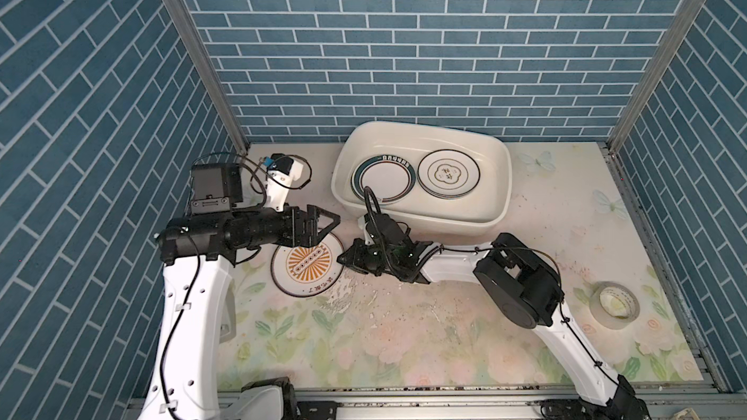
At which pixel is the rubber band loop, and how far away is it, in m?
(682, 411), 0.745 m
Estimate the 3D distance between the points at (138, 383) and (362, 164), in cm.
70.8
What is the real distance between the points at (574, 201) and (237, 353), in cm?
92.8
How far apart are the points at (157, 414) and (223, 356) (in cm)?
50.8
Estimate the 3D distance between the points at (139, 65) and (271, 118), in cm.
41.8
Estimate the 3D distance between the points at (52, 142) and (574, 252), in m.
1.082
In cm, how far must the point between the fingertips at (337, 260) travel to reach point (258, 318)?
21.4
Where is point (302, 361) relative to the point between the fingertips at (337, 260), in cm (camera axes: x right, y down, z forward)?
-4.8, 18.6, -13.2
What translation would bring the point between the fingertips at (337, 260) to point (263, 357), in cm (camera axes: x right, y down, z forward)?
-13.5, 18.2, -12.3
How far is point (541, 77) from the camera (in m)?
1.085
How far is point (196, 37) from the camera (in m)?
0.971
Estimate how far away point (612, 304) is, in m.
0.912
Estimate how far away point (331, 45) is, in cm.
100.9
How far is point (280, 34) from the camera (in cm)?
98.2
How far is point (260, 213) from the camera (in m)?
0.599
